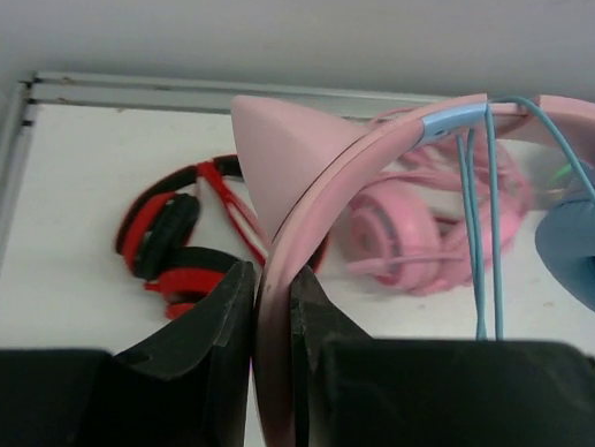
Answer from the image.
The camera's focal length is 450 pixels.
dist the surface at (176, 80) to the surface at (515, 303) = 46.7 centimetres.
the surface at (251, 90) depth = 56.0 centimetres.
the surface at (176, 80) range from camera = 55.5 centimetres.
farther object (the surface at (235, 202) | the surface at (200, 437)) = The surface at (235, 202).
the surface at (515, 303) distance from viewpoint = 47.3 centimetres.
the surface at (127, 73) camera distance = 56.2 centimetres.
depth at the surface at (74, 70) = 55.7 centimetres.
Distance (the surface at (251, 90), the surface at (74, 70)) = 22.6 centimetres.
